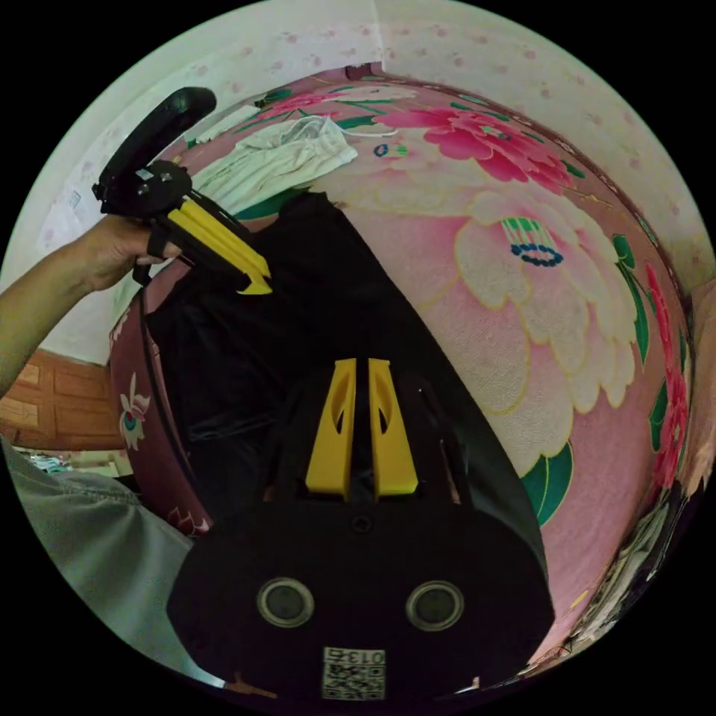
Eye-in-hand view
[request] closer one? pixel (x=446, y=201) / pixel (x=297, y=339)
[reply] Out of pixel (x=446, y=201) and pixel (x=297, y=339), closest to the camera is pixel (x=297, y=339).
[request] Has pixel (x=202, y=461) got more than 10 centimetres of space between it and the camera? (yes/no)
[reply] yes
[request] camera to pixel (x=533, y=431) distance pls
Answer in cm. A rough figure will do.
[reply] Pixel (x=533, y=431) is at a depth of 18 centimetres.
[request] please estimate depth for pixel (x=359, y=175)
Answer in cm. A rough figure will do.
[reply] The z-distance from the camera to pixel (x=359, y=175) is 28 centimetres.
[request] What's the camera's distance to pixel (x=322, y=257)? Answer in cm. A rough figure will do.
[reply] The z-distance from the camera to pixel (x=322, y=257) is 23 centimetres.
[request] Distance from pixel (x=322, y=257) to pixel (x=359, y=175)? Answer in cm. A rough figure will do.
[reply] The straight-line distance between pixel (x=359, y=175) and pixel (x=322, y=257) is 22 centimetres.
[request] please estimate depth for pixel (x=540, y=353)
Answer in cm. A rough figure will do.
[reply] The distance from the camera to pixel (x=540, y=353) comes out to 20 centimetres.
